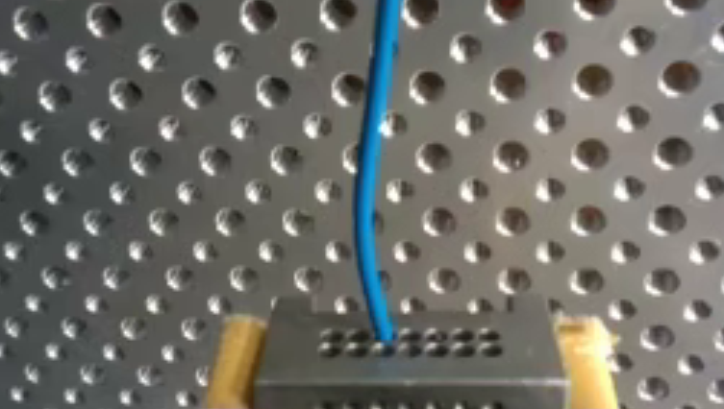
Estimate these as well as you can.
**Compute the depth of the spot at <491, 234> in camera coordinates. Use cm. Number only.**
23.6

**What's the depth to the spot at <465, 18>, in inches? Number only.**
8.1

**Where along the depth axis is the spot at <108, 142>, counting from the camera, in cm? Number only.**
24.1

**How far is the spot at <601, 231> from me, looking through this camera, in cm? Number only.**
22.9

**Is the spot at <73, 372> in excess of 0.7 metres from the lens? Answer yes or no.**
no

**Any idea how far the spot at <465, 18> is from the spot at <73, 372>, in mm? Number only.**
180

